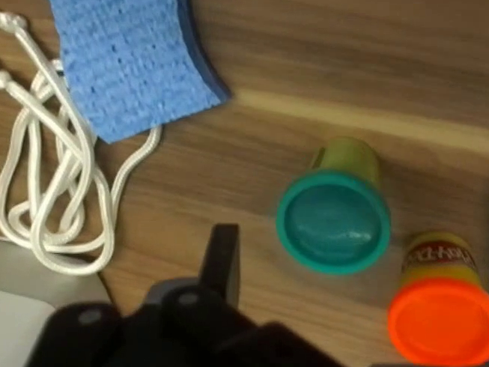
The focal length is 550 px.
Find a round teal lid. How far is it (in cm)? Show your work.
Location: (332, 222)
Edge pixels: (279, 204), (388, 241)
Apparent size = sqrt((388 - 279)^2 + (241 - 204)^2) = 115 px
Real size ≈ 5.0 cm
Depth = focal length * real size / apparent size = 550 * 5.0 / 115 = 23.9 cm
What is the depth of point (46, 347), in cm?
9.8
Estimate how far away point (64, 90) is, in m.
0.283
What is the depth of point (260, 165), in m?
0.296
